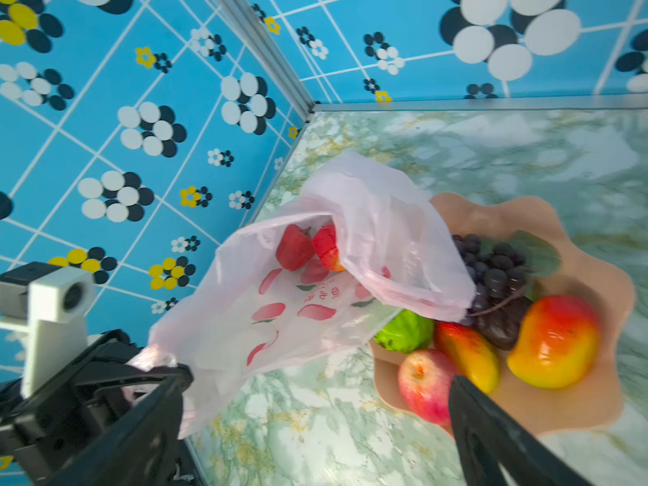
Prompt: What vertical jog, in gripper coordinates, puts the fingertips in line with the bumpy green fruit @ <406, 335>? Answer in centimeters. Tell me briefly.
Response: Move 12.4 centimeters down.

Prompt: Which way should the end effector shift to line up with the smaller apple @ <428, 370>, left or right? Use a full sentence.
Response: For alignment with the smaller apple @ <428, 370>, the direction of travel is right.

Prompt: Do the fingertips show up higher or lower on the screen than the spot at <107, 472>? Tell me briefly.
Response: In the frame, the fingertips appear higher than the spot at <107, 472>.

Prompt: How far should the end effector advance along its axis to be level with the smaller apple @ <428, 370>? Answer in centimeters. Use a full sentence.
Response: The forward offset of the smaller apple @ <428, 370> from the gripper's fingertips along the gripper's axis is 11.2 centimeters.

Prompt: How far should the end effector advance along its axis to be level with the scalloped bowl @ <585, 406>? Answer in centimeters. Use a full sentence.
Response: The approach depth from the fingertips to the scalloped bowl @ <585, 406> is about 7.0 centimeters.

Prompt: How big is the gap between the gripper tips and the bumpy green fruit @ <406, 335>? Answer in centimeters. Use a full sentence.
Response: The bumpy green fruit @ <406, 335> is located 21.4 centimeters from the end effector's fingertips.

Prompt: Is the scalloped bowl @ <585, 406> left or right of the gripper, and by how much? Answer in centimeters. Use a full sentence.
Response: The lateral offset of the scalloped bowl @ <585, 406> from the gripper fingertips is 21.5 centimeters right.

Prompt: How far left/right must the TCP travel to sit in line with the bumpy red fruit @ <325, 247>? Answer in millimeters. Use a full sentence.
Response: To line the gripper up with the bumpy red fruit @ <325, 247>, it needs to move 24 millimeters right.

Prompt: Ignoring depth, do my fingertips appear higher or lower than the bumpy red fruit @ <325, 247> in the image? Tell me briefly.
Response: The fingertips are lower in the image.

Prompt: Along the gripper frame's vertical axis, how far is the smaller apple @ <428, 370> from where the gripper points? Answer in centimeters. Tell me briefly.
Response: Move the gripper 13.3 centimeters down.

